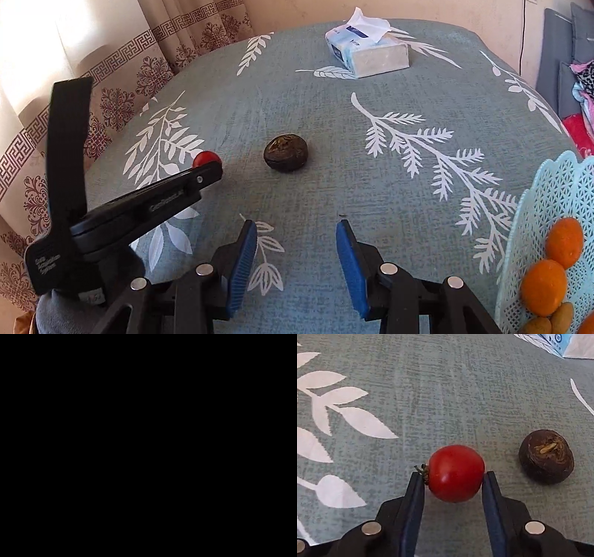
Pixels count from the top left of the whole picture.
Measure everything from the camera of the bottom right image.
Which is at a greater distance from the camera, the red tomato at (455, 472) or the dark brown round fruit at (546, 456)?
the dark brown round fruit
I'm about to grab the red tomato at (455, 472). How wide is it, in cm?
2.9cm
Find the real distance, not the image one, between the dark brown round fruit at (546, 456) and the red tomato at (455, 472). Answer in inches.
2.8in
